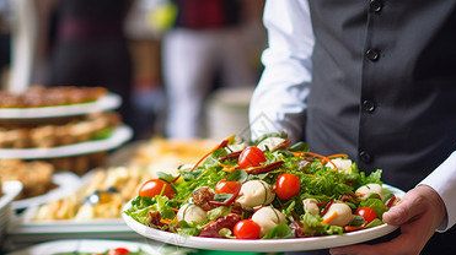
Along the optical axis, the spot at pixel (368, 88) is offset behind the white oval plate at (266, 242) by 0.3 m.
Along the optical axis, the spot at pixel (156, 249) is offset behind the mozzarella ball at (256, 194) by 0.3 m.
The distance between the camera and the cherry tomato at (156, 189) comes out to 1.4 m.
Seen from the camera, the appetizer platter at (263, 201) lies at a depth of 1.3 m.
